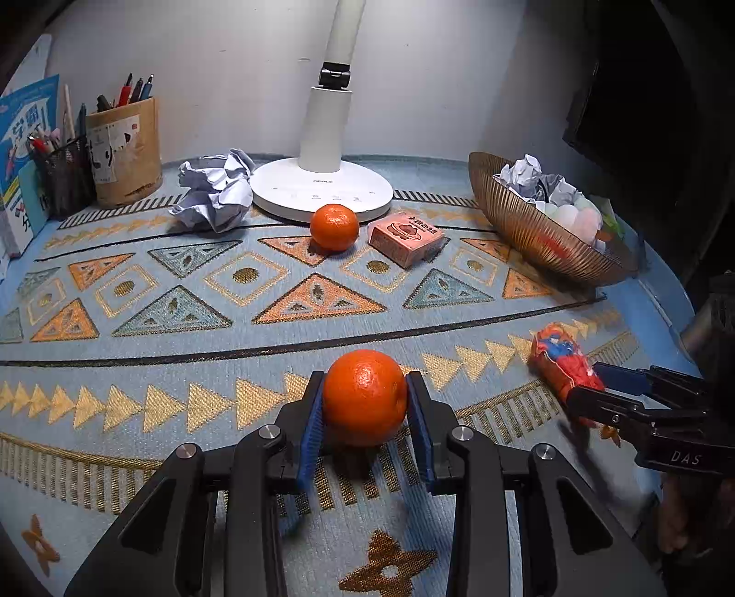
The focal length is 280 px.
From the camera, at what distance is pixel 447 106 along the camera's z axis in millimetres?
339

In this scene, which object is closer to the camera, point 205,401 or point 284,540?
point 284,540

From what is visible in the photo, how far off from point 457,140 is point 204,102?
384mm

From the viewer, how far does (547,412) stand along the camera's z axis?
154 mm

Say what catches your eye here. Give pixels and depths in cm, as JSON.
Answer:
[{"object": "patterned cloth", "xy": [183, 353], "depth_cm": 13.7}, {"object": "orange", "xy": [365, 404], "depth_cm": 9.7}, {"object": "pink box", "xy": [406, 236], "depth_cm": 22.5}]

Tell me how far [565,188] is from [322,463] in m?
0.398

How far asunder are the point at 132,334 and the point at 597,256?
0.372m

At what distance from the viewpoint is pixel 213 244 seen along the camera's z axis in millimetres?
205

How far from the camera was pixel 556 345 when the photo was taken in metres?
0.169

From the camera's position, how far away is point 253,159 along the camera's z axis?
12.89 inches

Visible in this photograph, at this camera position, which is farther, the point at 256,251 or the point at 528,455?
the point at 256,251

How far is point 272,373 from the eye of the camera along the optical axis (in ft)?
0.469

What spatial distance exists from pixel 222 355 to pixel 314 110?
26.2 centimetres

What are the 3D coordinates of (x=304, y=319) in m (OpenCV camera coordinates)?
(-0.037, 0.008, 0.172)

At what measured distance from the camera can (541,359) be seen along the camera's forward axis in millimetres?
169

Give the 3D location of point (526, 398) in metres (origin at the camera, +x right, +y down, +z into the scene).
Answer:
(0.109, 0.062, 0.160)

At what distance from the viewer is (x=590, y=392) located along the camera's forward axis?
0.412 feet

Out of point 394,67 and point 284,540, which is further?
point 394,67
